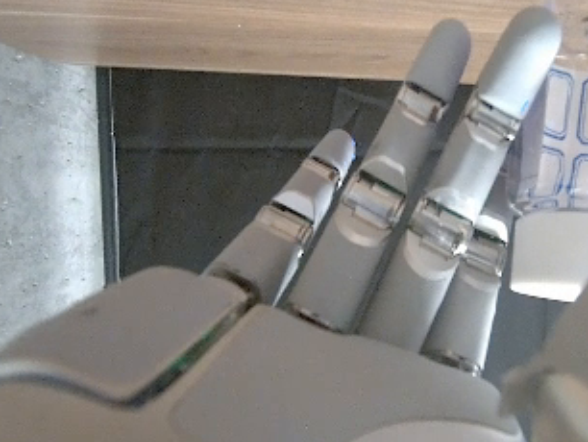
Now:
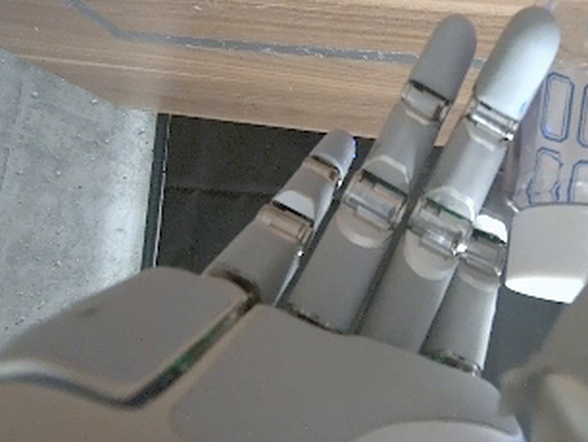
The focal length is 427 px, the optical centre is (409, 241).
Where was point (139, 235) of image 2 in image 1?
[96, 204]
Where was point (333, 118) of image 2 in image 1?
[292, 57]
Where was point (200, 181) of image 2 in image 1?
[154, 140]
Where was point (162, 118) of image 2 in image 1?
[101, 72]
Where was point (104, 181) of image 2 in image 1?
[47, 148]
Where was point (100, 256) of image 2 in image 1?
[57, 230]
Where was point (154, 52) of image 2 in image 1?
out of view
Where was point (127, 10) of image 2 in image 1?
out of view
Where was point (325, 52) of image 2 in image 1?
out of view
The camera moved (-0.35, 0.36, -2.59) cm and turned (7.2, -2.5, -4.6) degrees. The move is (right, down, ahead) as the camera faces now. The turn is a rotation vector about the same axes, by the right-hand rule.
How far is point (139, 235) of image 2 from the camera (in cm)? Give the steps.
Same point in image 1: (96, 204)
Lens distortion: small
Without the rotation = (96, 204) rotated by (-7.2, 2.5, 4.6) degrees = (127, 235)
Shift in x = 127 - 139 = -12 px
Pixels from centre = 127 - 409 = -282 px
Depth = (focal length · move right - pixels from centre · move ahead) / shift = (427 · (-0.35) - (-282) · (-2.59)) / (-12) = (-149.45 - 730.38) / (-12) = -879.83 / (-12) = 73.3 cm
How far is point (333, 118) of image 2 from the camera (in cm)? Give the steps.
Same point in image 1: (292, 57)
Lens distortion: small, but non-square pixels can throw off triangulation
Estimated depth ≈ 59.3 cm
